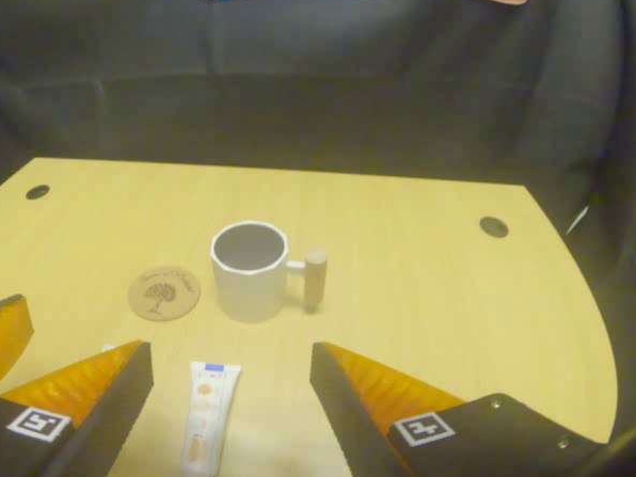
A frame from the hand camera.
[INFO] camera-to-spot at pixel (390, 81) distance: 46.7 centimeters
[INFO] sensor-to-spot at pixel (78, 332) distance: 32.1 centimeters
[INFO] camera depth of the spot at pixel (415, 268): 47.0 centimeters
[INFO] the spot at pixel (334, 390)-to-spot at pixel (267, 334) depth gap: 25.1 centimeters
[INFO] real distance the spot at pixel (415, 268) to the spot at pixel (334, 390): 37.1 centimeters
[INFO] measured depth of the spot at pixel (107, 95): 47.5 centimeters
